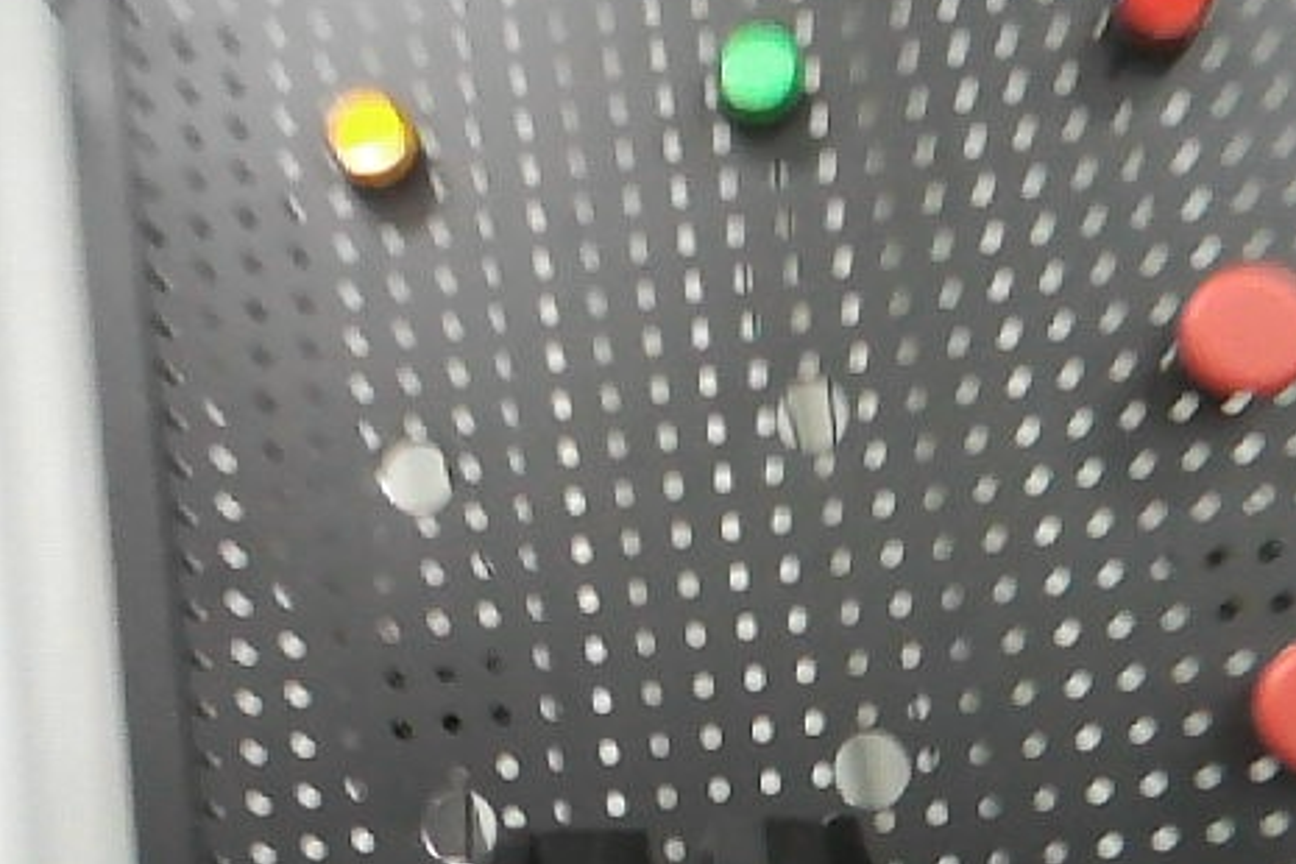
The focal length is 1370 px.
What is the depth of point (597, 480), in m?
0.424
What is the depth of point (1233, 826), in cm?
38.8
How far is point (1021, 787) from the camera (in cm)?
39.4
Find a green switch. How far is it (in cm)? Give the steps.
Position in the image: (759, 57)
Edge pixels: (762, 23), (762, 124)
Size in pixels = 124 - 23 = 101 px
Real size ~ 3.2 cm
Depth = focal length * real size / size in pixels = 1370 * 3.2 / 101 = 43.4 cm
